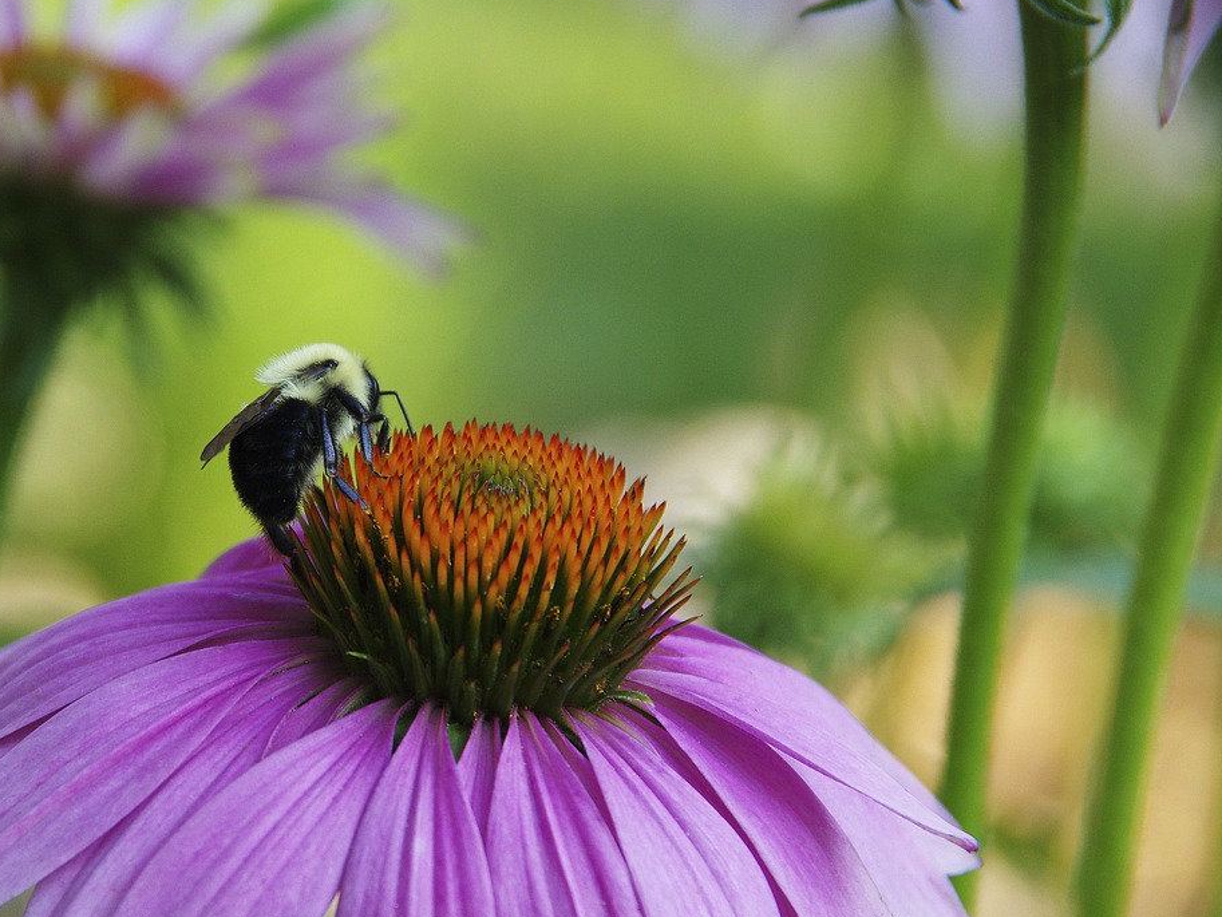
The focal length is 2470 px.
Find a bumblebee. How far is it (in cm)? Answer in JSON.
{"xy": [301, 433], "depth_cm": 21.4}
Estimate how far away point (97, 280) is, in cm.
28.0
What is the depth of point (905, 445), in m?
0.296
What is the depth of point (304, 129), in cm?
29.6
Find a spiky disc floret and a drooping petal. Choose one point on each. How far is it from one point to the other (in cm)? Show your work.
Spiky disc floret: at (493, 572), depth: about 19.5 cm
Drooping petal: at (63, 672), depth: about 19.1 cm
Gap across the image: about 3.4 cm
Depth gap = 19.5 - 19.1 = 0.4 cm
Distance = sqrt(gap across the image^2 + depth gap^2) = sqrt(3.4^2 + 0.4^2) = 3.4 cm
